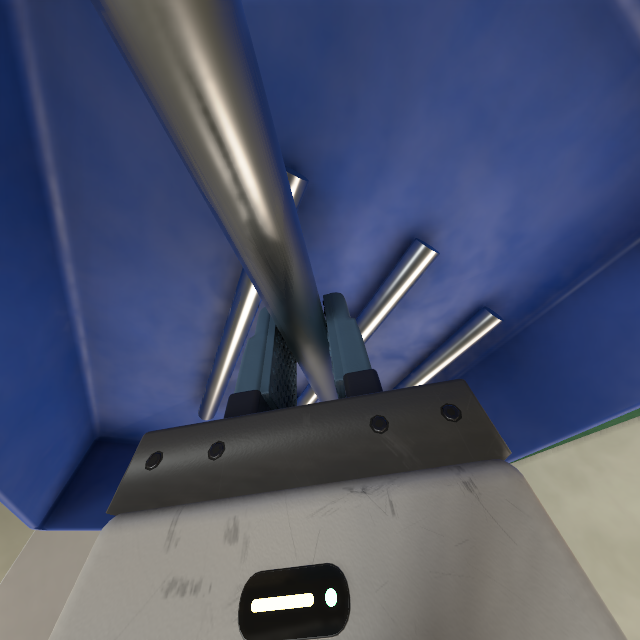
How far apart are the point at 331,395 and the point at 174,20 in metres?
0.163

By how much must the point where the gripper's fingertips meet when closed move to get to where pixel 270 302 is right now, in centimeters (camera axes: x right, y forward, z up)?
(-1.1, -4.9, 0.9)

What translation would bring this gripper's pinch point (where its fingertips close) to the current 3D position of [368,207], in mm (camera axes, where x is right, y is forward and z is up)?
(35, 5, 69)

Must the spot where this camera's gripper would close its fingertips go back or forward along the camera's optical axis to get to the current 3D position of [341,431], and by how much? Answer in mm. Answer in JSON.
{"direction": "back", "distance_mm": 72}

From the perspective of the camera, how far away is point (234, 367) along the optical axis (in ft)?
0.665

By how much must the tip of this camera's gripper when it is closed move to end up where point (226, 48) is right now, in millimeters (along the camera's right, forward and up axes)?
(-8, -94, 46)

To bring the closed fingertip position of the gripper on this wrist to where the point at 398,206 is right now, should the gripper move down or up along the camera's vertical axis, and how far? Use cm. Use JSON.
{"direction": "up", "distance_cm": 7.0}

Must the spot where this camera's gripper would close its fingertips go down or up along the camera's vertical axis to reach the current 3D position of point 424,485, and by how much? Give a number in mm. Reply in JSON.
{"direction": "down", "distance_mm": 31}

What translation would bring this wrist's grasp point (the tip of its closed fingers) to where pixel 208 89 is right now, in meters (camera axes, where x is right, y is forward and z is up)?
(-0.012, -0.093, 0.041)

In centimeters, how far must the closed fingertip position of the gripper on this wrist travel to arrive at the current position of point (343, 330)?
4.0

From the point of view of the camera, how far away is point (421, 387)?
0.064 meters

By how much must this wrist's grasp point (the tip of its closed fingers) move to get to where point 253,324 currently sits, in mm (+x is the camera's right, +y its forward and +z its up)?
(-47, 55, -1)

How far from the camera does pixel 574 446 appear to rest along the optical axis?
2.653 m

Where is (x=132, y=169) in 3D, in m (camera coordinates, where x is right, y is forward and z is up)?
(-0.094, 0.117, 0.076)

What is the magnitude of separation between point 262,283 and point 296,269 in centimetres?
1.2

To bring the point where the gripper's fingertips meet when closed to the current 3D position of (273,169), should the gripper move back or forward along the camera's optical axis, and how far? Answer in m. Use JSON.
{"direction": "back", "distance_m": 0.079}

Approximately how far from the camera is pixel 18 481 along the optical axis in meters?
0.169

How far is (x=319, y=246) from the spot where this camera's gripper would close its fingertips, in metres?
0.054

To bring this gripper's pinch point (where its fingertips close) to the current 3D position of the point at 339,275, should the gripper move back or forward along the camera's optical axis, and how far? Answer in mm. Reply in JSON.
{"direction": "forward", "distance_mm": 32}

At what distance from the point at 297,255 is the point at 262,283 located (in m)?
0.014
